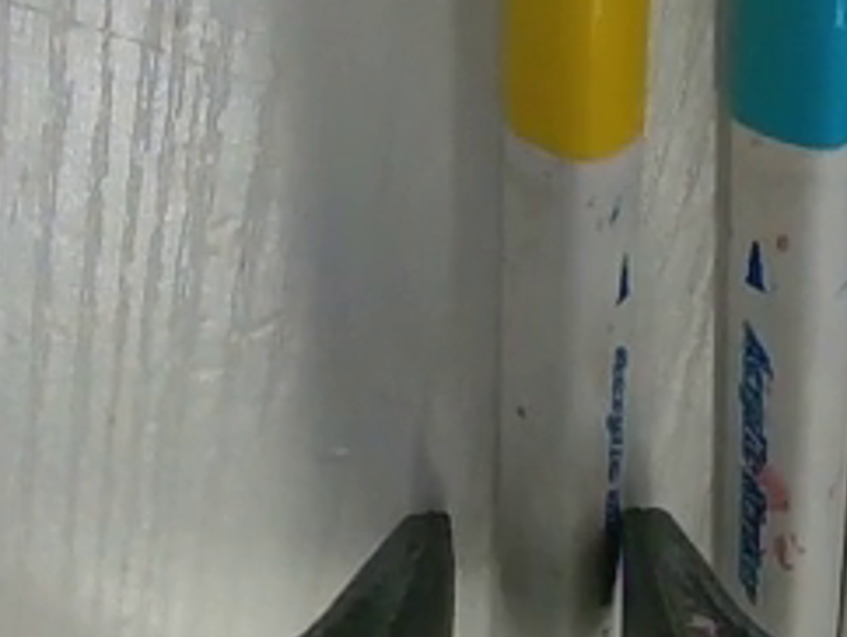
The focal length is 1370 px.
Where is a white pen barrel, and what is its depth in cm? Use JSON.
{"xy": [568, 211], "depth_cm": 12.1}
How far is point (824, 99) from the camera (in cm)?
11.6
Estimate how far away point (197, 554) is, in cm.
14.7
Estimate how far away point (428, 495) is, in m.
0.146
